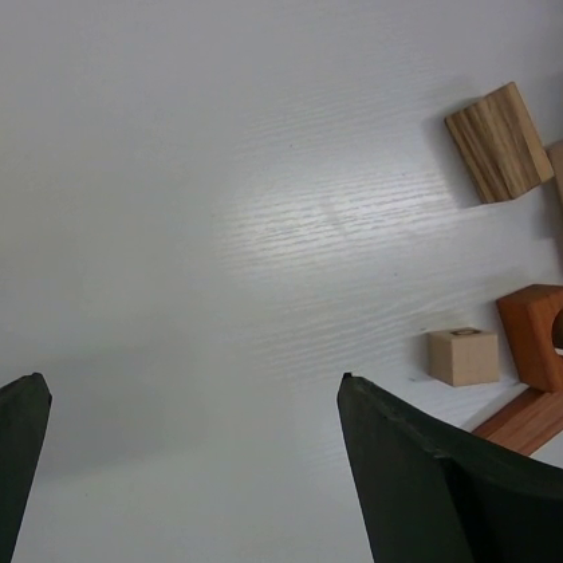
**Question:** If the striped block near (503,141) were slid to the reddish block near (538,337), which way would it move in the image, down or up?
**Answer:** down

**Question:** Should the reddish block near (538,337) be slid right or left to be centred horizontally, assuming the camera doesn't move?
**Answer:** left

